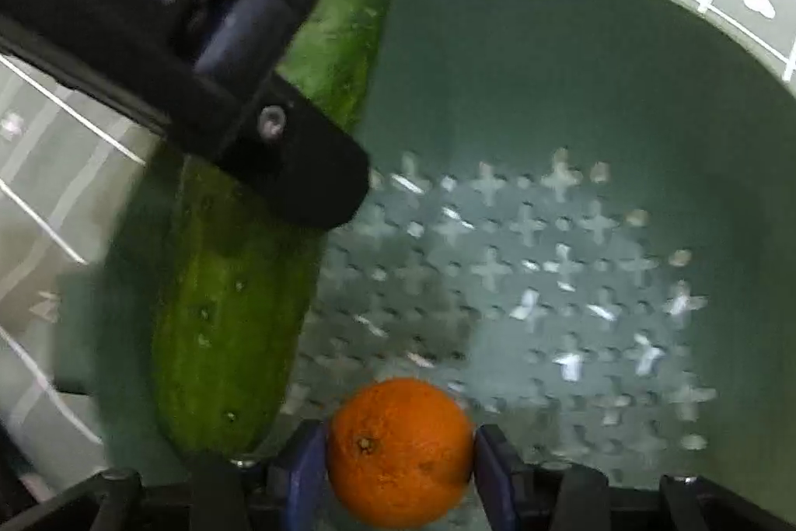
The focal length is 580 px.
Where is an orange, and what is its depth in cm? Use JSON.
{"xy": [400, 452], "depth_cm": 13.3}
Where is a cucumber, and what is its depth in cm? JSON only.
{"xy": [247, 257], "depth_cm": 11.3}
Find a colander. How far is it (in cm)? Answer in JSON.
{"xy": [760, 102], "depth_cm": 12.5}
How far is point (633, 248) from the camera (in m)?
0.194
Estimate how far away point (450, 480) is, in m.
0.136
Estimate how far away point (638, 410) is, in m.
0.184
